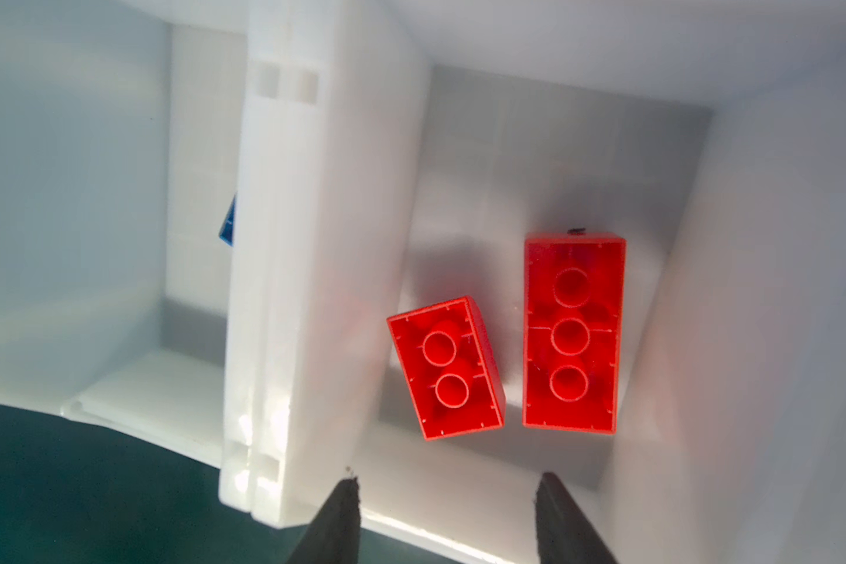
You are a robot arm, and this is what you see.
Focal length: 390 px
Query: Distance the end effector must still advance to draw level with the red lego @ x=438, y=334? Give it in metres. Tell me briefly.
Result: About 0.059 m along the axis.
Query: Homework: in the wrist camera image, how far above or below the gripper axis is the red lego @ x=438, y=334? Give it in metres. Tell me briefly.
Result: Just 0.006 m up.
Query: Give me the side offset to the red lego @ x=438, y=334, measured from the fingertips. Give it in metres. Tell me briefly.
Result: Around 0.002 m right.
